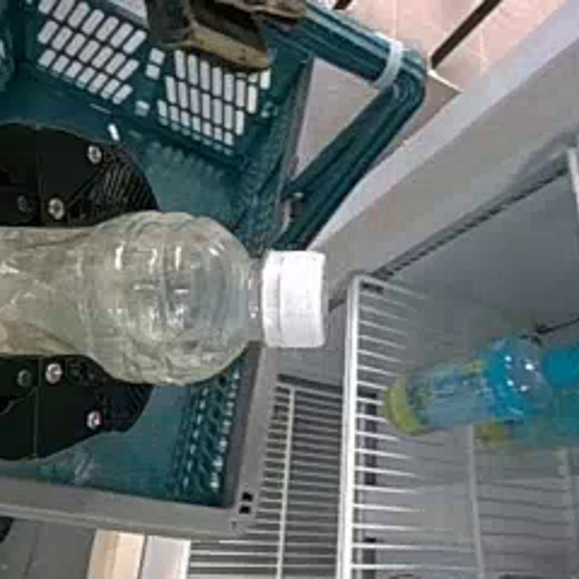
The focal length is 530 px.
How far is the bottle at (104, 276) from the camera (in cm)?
15.1
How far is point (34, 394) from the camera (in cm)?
13.0
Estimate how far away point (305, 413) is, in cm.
101.0
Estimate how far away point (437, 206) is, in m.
0.473
